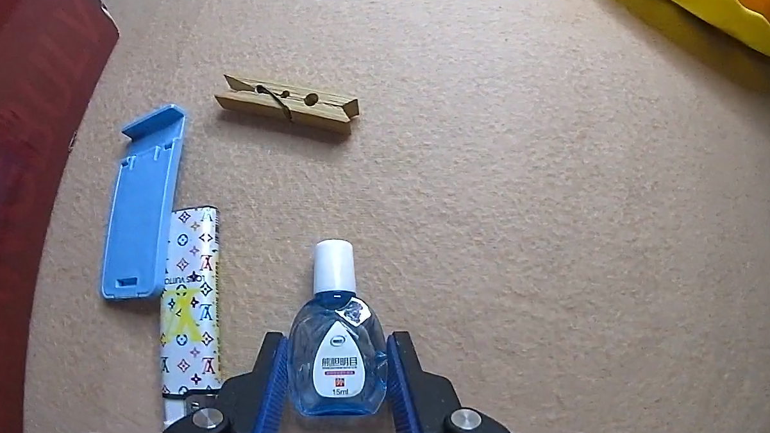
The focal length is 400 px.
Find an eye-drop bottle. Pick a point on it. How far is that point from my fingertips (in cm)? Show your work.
Where the fingertips would meet: at (338, 351), depth: about 12.9 cm
Eye-drop bottle: at (337, 354), depth: about 11.2 cm
Forward = object depth - fingertip depth = 11.2 - 12.9 = -1.7 cm
Right of the fingertips: about 0.0 cm
Down from the fingertips: about -0.4 cm
Distance = sqrt(forward^2 + right^2 + down^2) = sqrt((-1.7)^2 + 0.0^2 + (-0.4)^2) = 1.7 cm
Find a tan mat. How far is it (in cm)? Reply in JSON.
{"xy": [526, 180], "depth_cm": 13.7}
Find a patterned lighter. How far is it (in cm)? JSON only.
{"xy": [193, 309], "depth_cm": 12.8}
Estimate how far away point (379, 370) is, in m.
0.114
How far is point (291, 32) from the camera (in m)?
0.170
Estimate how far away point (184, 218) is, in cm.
13.8
